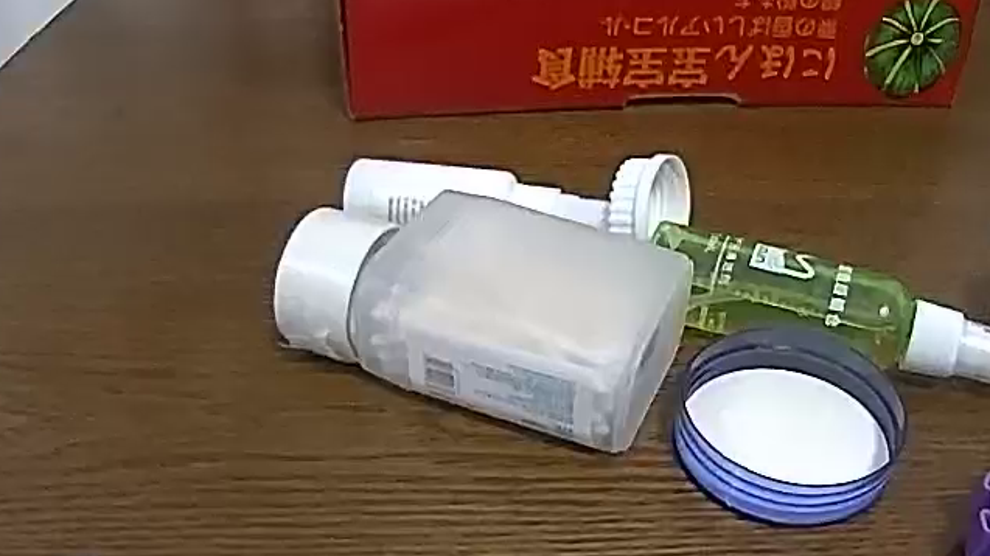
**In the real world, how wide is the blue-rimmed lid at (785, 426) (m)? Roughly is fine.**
Approximately 0.07 m.

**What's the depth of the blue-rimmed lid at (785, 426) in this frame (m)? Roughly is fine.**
Its depth is about 0.27 m.

